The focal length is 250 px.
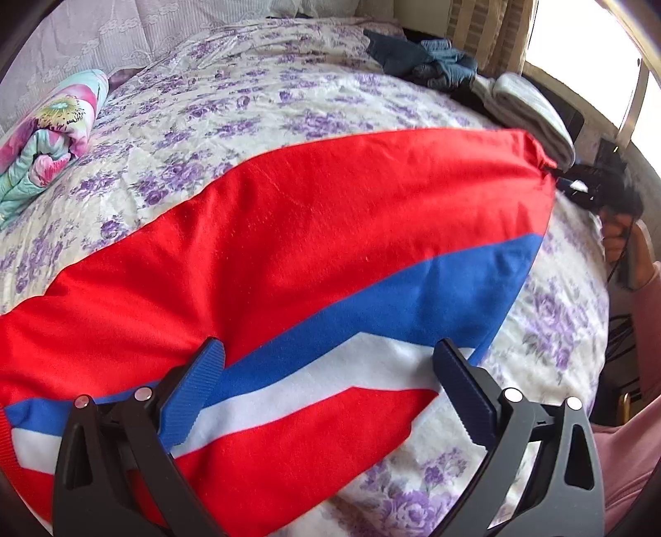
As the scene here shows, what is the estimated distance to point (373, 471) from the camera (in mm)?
79

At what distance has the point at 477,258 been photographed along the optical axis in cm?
13.6

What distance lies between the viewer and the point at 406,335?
0.112m

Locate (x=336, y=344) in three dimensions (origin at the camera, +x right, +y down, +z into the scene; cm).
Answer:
(0.4, 3.1, 10.7)

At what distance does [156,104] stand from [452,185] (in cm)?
47.6

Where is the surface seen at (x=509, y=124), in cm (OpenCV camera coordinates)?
(37.2, -30.3, 35.7)

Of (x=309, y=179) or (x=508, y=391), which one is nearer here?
(x=508, y=391)

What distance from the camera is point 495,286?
128mm

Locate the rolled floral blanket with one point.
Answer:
(46, 136)

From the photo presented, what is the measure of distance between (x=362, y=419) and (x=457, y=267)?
0.095m

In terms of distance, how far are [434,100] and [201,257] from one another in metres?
0.497

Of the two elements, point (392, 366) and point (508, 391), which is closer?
point (508, 391)

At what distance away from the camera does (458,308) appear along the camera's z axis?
0.119m

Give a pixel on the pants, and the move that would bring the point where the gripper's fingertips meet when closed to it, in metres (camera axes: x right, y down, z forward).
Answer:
(288, 247), offset (-0.019, -0.047, -0.007)

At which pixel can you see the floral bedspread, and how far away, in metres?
[256, 108], 0.263 metres

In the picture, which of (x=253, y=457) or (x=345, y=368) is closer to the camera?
(x=253, y=457)

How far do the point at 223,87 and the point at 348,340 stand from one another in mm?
461

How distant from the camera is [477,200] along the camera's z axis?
0.162m

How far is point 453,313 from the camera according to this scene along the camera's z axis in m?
0.118

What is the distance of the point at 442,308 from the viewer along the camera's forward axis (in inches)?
4.66
